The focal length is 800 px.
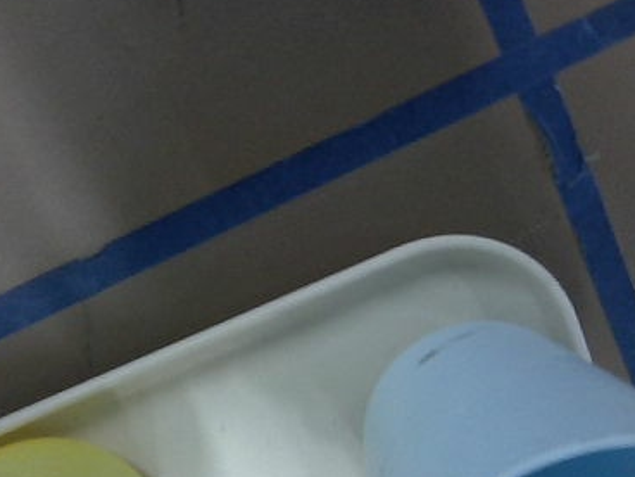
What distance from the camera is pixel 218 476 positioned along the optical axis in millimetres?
207

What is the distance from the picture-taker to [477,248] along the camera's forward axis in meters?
0.202

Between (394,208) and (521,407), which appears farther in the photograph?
(394,208)

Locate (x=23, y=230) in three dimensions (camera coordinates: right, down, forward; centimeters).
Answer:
(-7.1, -0.2, 19.5)

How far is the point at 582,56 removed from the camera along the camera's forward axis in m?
0.206

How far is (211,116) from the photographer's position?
0.197 metres

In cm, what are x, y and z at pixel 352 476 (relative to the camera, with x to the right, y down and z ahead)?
(0.9, 6.4, 21.2)

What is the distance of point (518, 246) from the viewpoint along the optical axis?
0.693 feet

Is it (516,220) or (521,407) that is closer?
(521,407)

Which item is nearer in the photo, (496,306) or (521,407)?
(521,407)

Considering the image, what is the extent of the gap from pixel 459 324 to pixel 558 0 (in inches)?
3.32

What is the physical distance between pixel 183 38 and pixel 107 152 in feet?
0.107

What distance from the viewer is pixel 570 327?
0.676ft

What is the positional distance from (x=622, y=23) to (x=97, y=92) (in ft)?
0.432

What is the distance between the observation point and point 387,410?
178 mm

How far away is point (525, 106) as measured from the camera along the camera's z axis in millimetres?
206

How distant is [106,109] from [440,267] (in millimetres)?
91

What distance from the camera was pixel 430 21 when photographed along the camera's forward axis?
20.0 centimetres

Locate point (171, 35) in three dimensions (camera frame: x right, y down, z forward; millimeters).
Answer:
(-35, -48, 193)

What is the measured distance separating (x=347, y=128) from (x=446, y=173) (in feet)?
0.092

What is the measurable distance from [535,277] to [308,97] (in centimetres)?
7.3
